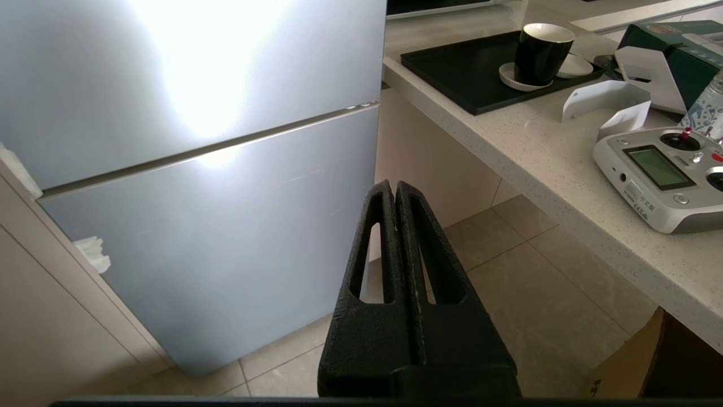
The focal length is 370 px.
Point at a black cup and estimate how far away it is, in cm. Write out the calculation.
Pixel: (545, 38)
Edges: (533, 85), (551, 24)
Apparent size = √((551 − 533)² + (85 − 24)²) = 64 px
Real size ≈ 11.7 cm
Depth = focal length × real size / apparent size = 370 × 11.7 / 64 = 67.6 cm
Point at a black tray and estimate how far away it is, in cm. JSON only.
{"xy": [458, 66], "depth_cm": 75.4}
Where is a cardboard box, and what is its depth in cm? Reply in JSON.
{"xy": [666, 365], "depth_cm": 82.3}
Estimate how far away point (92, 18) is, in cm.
44.2
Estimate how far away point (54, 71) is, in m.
0.46
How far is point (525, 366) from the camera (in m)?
1.17
